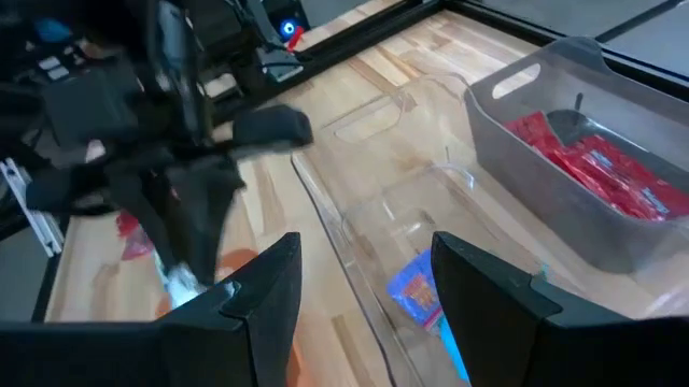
### Can you confirm the jaws are lined up with the purple packet at (412,291) to within 2 inches?
Nope.

### Still short of the purple packet at (412,291) after the jaws advance 10 inches straight ahead?
Nope.

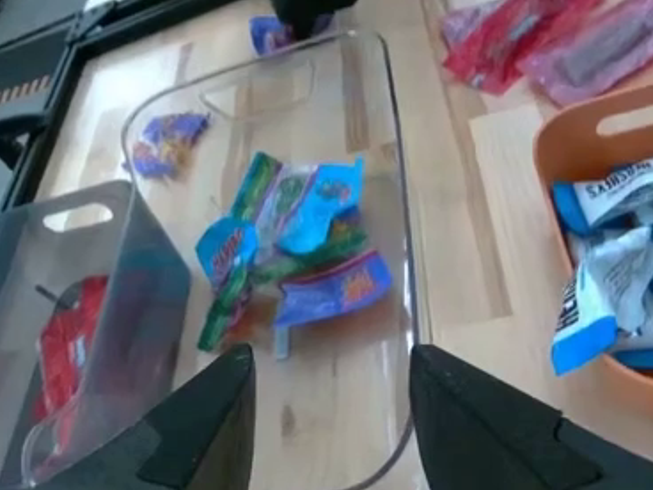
### Still short of the red candy packet at (598,52) after the jaws advance 30 inches straight ahead?
Nope.

